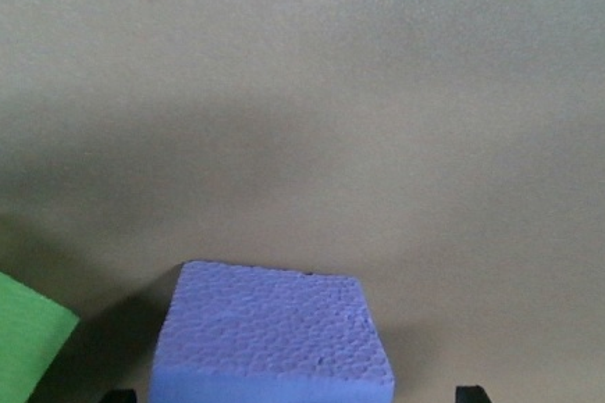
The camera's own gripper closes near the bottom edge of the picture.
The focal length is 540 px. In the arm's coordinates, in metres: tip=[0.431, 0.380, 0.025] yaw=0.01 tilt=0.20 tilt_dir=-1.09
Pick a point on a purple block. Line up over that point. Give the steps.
Purple block: at (270, 396)
Where the gripper would land: (298, 396)
Error right in the image ≈ -0.007 m
Error up in the image ≈ 0.023 m
Image right, in the arm's axes = (cos(yaw), sin(yaw)) = (cos(0.01), sin(0.01)) = (1.000, 0.010)
Image up, in the arm's axes = (-sin(yaw), cos(yaw)) = (-0.010, 1.000)
Move = error right × image right + error up × image up = -0.007 × (1.000, 0.010) + 0.023 × (-0.010, 1.000) = (-0.007, 0.023) m
Goal = tip + move = (0.431, 0.380) + (-0.007, 0.023) = (0.424, 0.403) m
Distance to move = √((-0.007)² + 0.023²) = 0.024 m
Lined up already (within 0.02 m)? 0.024 ≥ 0.02, so no
